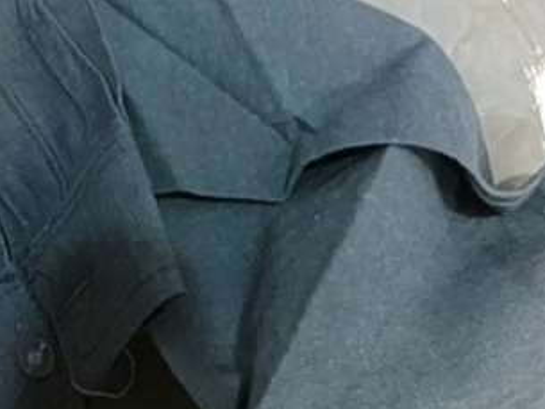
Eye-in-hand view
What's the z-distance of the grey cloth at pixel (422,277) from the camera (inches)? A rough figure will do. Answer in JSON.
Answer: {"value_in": 7}
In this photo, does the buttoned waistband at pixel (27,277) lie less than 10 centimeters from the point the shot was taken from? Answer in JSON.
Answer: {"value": false}
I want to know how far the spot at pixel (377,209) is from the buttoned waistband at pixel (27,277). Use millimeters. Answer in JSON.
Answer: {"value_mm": 105}
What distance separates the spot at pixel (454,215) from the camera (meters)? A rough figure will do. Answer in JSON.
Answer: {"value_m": 0.19}
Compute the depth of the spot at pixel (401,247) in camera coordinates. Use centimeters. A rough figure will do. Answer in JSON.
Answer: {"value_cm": 17}
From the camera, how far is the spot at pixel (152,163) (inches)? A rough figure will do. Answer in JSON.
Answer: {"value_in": 7}
